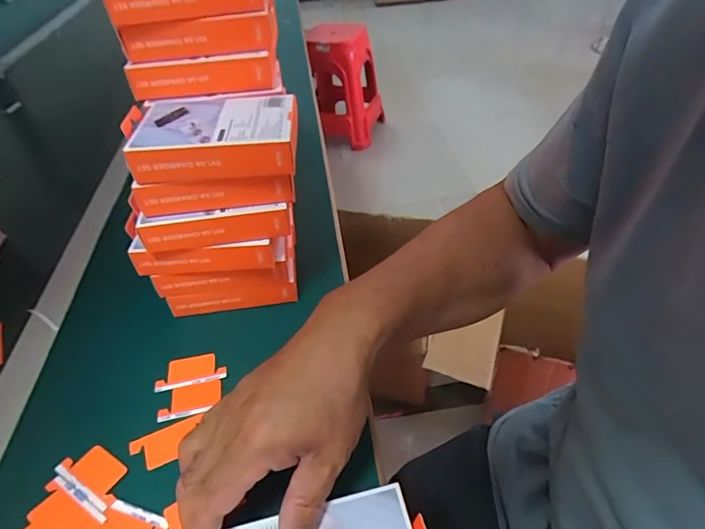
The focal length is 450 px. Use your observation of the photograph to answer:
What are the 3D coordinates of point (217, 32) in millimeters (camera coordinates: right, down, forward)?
(-115, -199, 386)

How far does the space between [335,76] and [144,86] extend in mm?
1956

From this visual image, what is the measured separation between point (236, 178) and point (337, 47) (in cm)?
191.7

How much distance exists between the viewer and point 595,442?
0.309 m

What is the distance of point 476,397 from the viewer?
4.037 ft

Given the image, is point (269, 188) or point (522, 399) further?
point (522, 399)

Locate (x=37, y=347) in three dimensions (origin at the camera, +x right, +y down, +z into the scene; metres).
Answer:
(-0.310, 0.082, 0.444)

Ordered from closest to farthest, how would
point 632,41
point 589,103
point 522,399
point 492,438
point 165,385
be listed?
point 632,41 → point 589,103 → point 165,385 → point 492,438 → point 522,399

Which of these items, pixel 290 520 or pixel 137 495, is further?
pixel 137 495

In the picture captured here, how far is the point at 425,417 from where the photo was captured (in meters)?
1.202

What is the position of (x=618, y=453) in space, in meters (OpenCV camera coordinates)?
(0.172, 0.122, 0.292)

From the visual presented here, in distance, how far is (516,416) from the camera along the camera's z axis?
484 millimetres

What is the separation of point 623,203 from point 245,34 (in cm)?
32.2

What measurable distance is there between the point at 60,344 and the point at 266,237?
0.251 metres

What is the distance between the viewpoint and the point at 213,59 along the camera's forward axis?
0.395 meters

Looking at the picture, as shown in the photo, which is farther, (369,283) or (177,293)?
(177,293)

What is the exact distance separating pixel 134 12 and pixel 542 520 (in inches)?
21.21

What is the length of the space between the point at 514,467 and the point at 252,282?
1.006 ft

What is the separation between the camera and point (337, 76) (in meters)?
2.226

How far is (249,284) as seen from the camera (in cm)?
44.3

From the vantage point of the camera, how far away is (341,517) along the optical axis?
0.284 meters

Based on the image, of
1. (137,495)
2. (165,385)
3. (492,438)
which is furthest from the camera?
(492,438)

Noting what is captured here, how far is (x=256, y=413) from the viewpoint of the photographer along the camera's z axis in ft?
0.869
